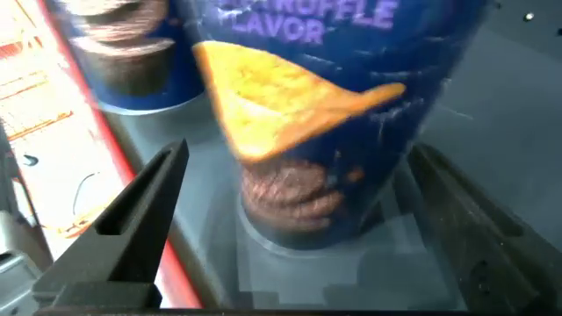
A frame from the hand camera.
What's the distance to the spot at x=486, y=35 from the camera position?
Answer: Around 239 mm.
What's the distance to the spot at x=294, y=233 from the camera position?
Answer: Around 130 mm.
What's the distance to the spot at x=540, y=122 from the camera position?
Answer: Around 195 mm.
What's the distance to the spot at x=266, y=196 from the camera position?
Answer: Around 111 mm.
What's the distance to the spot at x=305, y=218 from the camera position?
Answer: Around 116 mm.
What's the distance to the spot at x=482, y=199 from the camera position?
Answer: Around 87 mm.
